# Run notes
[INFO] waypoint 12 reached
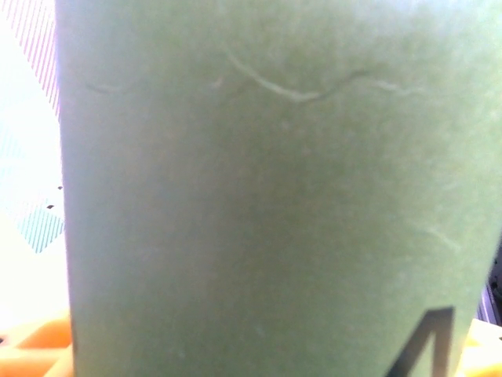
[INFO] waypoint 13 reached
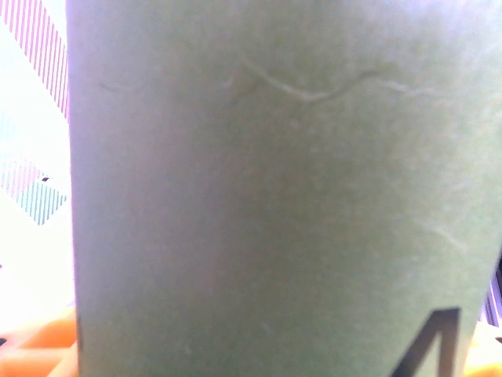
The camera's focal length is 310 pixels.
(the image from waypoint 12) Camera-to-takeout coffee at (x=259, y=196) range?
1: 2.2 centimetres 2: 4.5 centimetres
2
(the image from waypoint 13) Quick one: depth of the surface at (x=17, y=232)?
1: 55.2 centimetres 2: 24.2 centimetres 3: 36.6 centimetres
1
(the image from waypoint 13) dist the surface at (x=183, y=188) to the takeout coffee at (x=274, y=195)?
1.4 centimetres.
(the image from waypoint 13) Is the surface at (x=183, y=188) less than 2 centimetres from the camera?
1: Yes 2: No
2
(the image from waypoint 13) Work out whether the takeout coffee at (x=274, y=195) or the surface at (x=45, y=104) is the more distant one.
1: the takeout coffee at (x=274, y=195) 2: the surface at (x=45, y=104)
2
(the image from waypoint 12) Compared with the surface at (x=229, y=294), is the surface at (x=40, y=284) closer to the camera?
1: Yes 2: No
2
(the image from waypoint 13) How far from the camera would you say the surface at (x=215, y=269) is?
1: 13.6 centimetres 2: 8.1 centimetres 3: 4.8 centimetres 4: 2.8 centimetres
3
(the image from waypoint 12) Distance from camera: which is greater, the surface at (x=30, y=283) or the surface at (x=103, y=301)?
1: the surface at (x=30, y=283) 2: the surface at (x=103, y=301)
1
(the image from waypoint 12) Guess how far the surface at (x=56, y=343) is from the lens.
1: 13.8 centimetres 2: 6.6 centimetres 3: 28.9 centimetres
2
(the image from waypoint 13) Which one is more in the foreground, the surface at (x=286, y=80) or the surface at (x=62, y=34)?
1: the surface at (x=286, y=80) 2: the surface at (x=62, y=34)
1
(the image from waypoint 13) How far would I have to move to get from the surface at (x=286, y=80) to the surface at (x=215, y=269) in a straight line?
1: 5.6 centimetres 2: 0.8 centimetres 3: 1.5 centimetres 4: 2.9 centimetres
4
